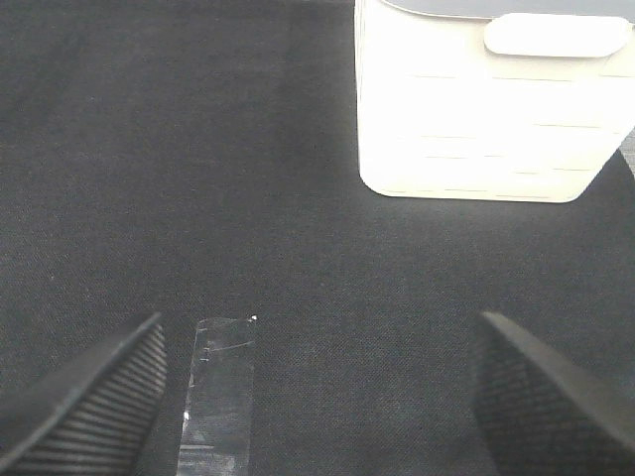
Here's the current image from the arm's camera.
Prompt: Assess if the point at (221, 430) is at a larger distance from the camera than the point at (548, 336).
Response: no

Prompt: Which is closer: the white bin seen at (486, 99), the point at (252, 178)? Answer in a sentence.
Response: Of the white bin seen at (486, 99) and the point at (252, 178), the lower depth value goes to the white bin seen at (486, 99).

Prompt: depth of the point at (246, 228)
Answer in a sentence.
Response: Relative to the camera, the point at (246, 228) sits at a depth of 41.5 cm.

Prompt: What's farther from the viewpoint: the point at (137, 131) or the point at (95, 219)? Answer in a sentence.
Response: Comparing the point at (137, 131) with the point at (95, 219), the object at greater depth is the point at (137, 131).

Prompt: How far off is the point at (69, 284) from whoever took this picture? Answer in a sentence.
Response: The point at (69, 284) is at a depth of 37.6 cm.

